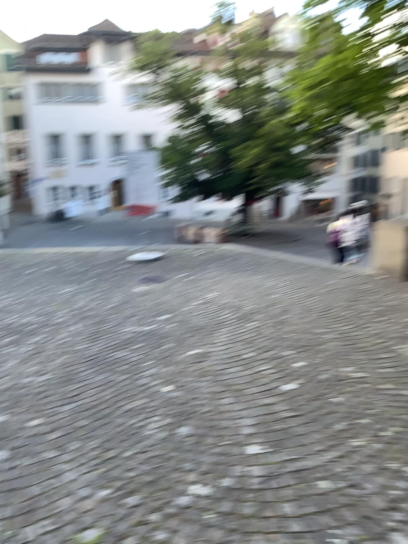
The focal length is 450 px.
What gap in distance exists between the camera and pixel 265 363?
11.9 ft

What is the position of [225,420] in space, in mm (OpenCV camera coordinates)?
(131, 917, 2670)

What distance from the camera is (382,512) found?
72.7 inches

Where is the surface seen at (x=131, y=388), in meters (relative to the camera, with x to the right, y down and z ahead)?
(-0.51, 0.87, 3.20)

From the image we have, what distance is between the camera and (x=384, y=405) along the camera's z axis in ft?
9.25

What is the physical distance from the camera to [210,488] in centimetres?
202

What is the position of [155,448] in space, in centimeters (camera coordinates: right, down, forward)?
(-25, 96, 238)

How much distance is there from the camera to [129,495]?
1987 millimetres

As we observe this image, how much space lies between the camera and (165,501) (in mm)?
1935

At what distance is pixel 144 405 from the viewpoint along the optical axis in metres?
2.92

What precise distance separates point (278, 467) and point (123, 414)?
1.07 metres

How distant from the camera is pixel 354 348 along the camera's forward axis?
3.93 metres

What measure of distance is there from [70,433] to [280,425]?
3.97 ft

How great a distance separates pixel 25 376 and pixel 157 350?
110cm

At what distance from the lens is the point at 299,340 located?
13.8 feet

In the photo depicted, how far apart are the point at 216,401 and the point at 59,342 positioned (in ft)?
6.74

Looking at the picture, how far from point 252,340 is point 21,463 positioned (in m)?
2.41
